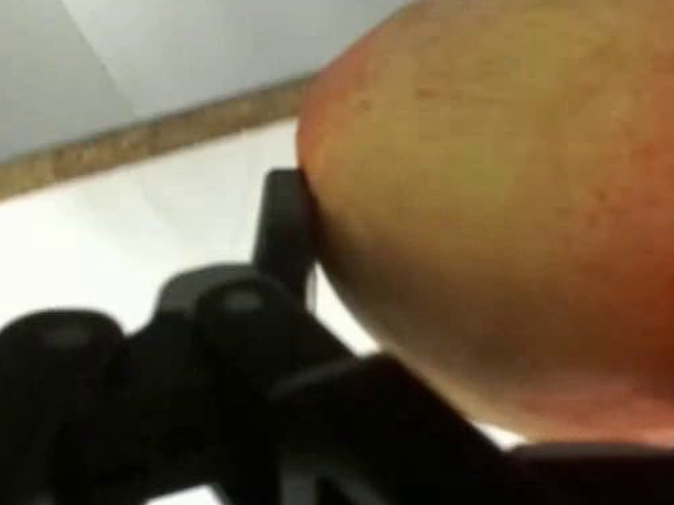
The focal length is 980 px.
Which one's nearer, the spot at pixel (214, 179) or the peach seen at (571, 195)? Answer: The peach seen at (571, 195), by the look of it.
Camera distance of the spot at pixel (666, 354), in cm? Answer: 12.8 cm, roughly.
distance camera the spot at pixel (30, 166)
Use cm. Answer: It's roughly 21.0 cm from the lens.
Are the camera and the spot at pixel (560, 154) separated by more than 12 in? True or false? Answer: False.
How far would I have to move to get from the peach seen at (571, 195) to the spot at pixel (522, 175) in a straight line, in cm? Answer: Looks like 0.7 cm.
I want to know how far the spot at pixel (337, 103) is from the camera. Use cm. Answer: Close to 14.6 cm.
